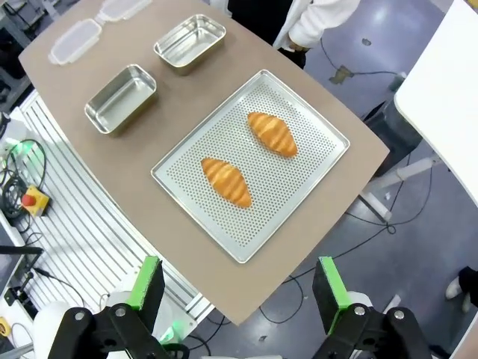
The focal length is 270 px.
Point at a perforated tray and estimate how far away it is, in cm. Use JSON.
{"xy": [279, 181], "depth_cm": 63.7}
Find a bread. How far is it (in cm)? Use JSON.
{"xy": [226, 179], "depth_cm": 58.6}
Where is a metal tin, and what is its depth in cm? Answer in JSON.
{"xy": [191, 41], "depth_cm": 70.9}
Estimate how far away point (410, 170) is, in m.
1.020
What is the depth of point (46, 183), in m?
0.754
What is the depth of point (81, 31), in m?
0.722
